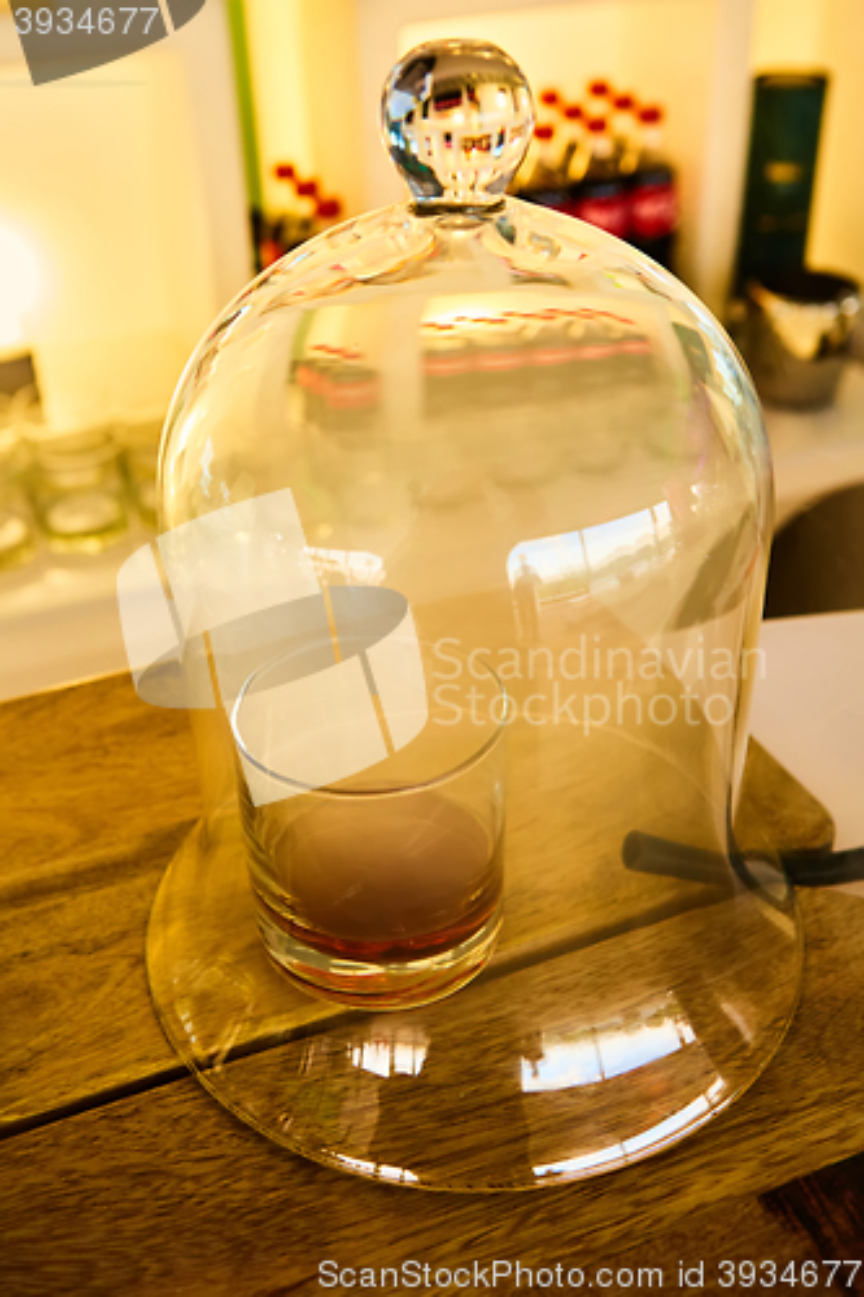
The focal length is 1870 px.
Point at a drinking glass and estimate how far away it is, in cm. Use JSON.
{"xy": [380, 844], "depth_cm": 55.2}
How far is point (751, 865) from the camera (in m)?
0.602
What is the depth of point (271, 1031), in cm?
53.9
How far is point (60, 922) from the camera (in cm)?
58.9
